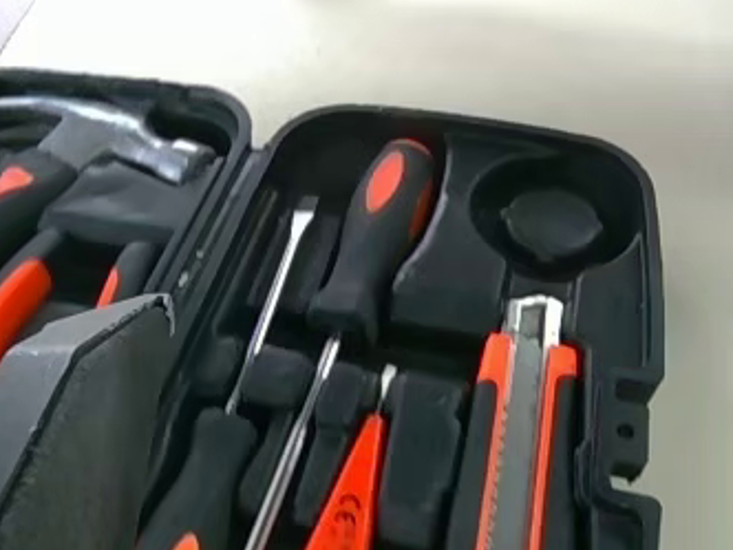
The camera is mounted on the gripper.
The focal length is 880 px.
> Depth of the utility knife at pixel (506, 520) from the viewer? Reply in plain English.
Somewhere near 8.6 inches.
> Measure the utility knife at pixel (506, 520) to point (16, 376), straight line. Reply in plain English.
~6.6 inches
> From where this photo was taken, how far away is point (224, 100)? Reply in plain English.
I'd say 13.3 inches.
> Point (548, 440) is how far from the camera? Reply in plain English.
Somewhere near 9.2 inches.
